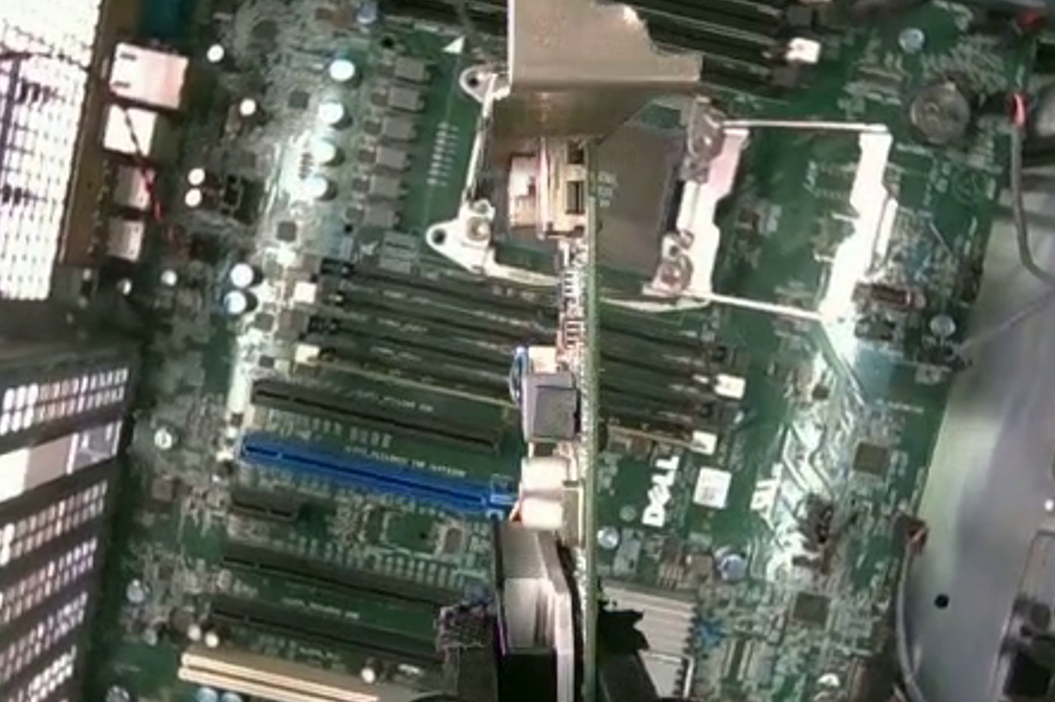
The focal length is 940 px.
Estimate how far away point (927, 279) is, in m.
0.330
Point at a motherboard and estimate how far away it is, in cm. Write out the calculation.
Location: (339, 286)
Edge pixels: (127, 274), (945, 410)
Size in the image = sqrt((945 - 127)^2 + (410 - 274)^2) = 829 px
Physical size: about 29.6 cm
Distance = focal length * physical size / size in the image = 940 * 29.6 / 829 = 33.6 cm
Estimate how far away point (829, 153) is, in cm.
32.8
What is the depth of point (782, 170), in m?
0.329
